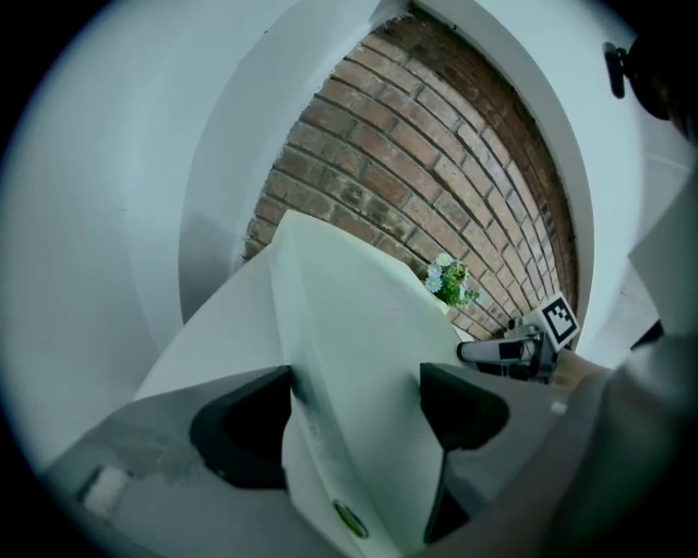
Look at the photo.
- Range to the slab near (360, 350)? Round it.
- The depth is 9cm.
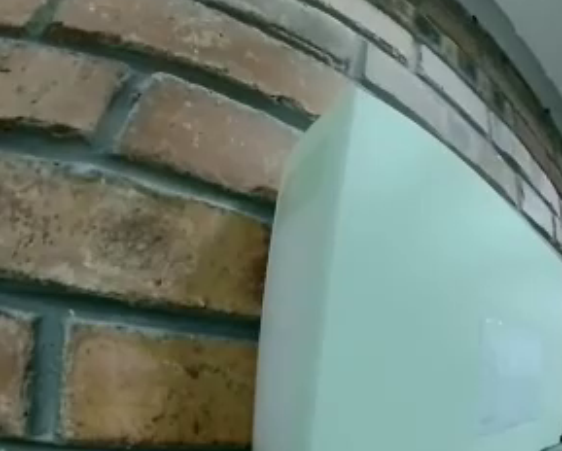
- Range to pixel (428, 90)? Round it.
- The depth is 24cm.
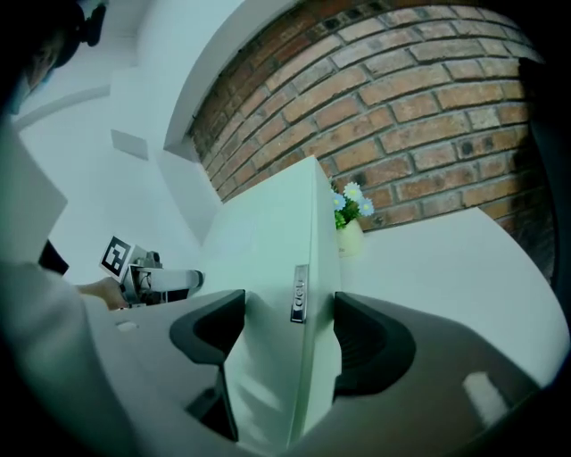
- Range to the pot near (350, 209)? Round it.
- The depth is 25cm.
